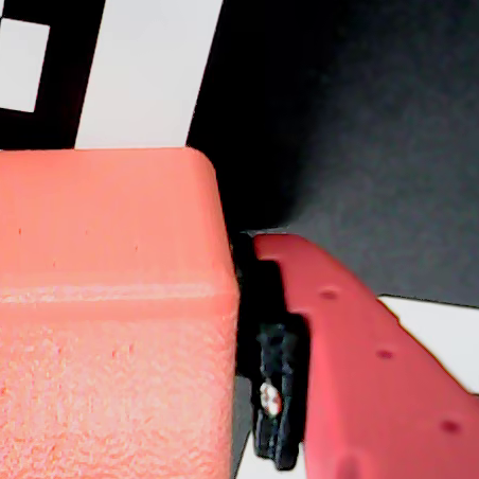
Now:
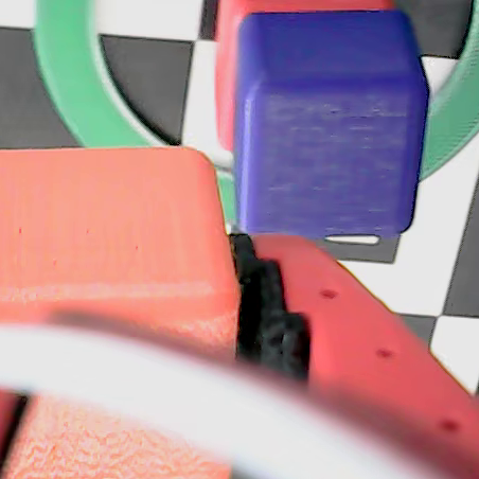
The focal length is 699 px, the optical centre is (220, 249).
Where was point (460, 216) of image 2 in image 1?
out of view
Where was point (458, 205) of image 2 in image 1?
out of view
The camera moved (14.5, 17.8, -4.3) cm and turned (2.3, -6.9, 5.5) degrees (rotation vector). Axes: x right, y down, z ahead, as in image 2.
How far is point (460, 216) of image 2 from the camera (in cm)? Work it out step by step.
Same point in image 1: out of view, so can't triangulate
Depth ≈ 21.0 cm
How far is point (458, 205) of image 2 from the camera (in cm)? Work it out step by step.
Same point in image 1: out of view, so can't triangulate
Depth ≈ 20.8 cm
